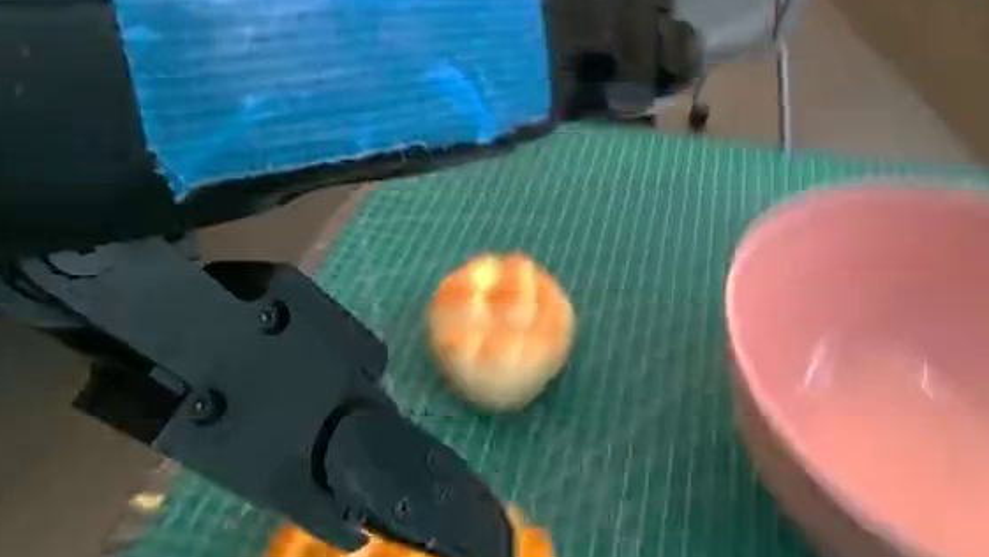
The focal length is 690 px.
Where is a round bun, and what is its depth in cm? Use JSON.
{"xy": [499, 330], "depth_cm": 33.0}
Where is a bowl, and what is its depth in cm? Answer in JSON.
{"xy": [922, 388], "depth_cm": 33.6}
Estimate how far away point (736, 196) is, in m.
0.468
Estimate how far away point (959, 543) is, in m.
0.282
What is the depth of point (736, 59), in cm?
117.5
